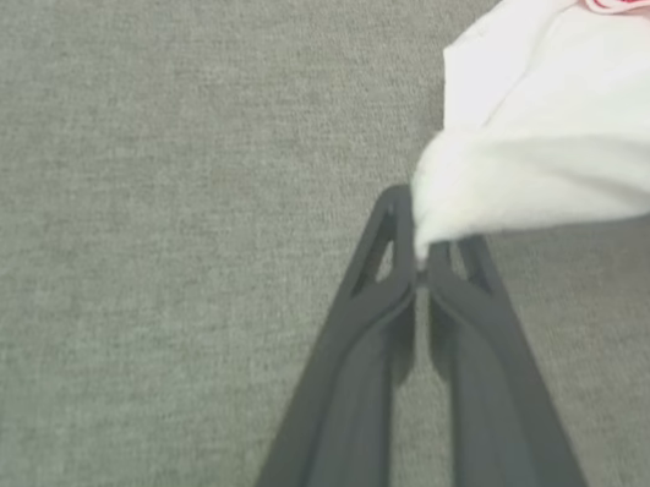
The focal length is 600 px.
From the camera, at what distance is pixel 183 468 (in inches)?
6.08

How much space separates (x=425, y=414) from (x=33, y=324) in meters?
0.102

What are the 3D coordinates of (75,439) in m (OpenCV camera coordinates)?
(-0.057, 0.045, 0.158)

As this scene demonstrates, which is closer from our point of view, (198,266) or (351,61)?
(198,266)

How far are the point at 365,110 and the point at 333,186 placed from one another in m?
0.033

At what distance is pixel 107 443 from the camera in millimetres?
157

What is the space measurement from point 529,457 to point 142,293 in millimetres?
132

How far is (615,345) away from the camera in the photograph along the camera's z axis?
6.47 inches

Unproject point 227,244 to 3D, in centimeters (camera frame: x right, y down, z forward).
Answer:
(-2.7, 0.0, 17.9)

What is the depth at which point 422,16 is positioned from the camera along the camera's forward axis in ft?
0.748

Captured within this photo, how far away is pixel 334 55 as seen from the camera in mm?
216

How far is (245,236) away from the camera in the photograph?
7.09 inches

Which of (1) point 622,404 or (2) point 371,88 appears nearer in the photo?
(1) point 622,404

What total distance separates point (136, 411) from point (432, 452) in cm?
7.2

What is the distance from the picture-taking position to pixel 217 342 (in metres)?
0.167

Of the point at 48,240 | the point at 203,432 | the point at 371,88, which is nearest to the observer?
the point at 203,432

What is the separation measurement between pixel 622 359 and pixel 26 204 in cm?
17.5

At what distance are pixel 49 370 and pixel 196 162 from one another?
0.068 m

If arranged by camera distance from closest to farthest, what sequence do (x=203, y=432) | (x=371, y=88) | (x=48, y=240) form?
(x=203, y=432) < (x=48, y=240) < (x=371, y=88)

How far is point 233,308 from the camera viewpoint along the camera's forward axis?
0.559 ft

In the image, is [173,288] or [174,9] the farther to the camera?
[174,9]

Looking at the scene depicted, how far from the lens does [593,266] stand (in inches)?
6.87

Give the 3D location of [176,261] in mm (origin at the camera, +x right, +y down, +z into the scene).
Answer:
(-40, 4, 177)
